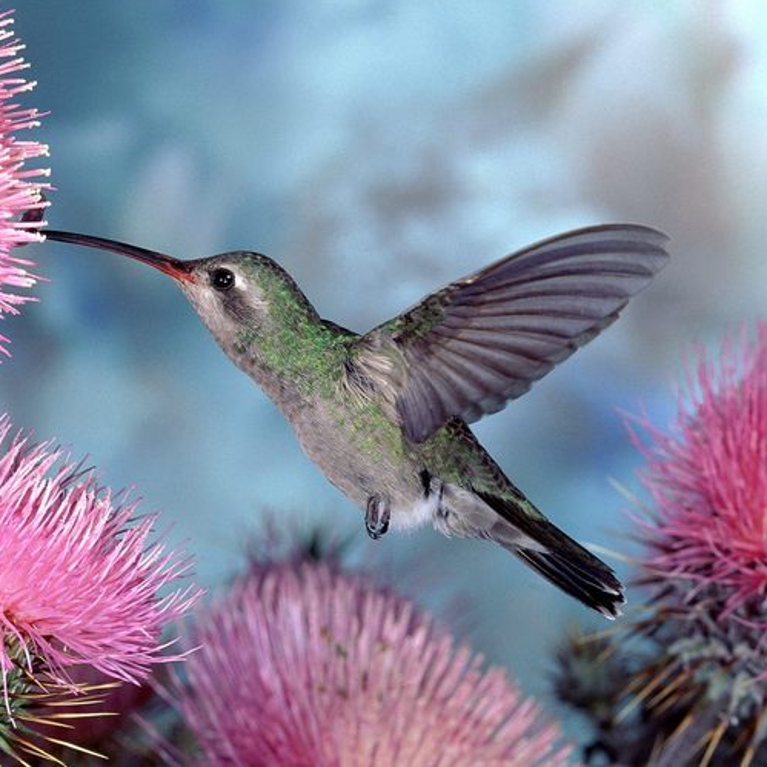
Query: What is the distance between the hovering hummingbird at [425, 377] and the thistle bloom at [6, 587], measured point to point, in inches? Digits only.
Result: 3.0
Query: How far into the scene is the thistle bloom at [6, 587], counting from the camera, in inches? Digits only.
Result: 8.6
